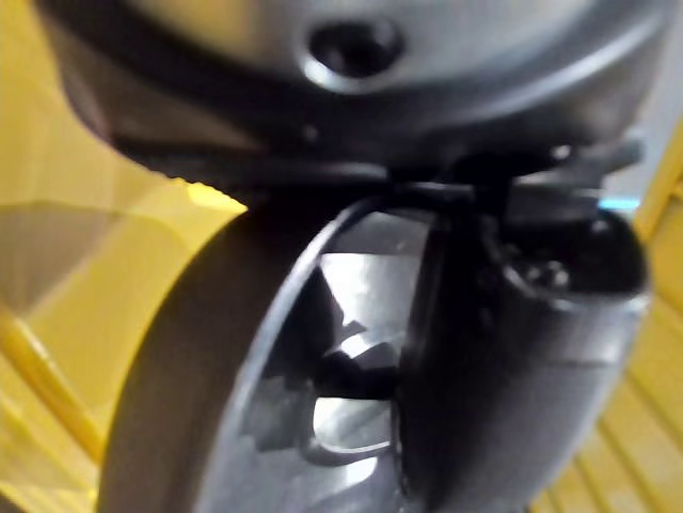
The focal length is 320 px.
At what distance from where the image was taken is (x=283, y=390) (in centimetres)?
8.0

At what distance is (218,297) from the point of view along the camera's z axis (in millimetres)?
63

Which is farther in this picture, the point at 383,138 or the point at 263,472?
the point at 263,472

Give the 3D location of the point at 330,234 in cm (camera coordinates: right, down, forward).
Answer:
(-0.5, -0.8, 6.1)

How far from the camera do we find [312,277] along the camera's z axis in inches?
3.22

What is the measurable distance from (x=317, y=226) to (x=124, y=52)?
0.118 ft

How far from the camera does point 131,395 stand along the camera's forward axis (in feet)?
0.205

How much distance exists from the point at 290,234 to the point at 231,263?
0.047 feet

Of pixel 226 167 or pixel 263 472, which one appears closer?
pixel 226 167

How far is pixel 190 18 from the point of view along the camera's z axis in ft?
0.124

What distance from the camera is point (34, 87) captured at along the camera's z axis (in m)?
0.106

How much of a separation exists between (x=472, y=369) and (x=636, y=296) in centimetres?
2.5

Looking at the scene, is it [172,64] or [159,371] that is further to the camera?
[159,371]

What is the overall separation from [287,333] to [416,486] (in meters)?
0.045

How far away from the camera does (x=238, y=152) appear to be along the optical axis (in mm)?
51

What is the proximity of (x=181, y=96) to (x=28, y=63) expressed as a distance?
0.115 meters

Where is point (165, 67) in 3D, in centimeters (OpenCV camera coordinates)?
(-2.5, -2.8, 4.2)

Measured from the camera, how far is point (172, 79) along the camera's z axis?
1.68 inches

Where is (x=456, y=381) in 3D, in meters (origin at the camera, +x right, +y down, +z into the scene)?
(0.018, 0.019, 0.059)

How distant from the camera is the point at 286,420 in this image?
8.2 cm
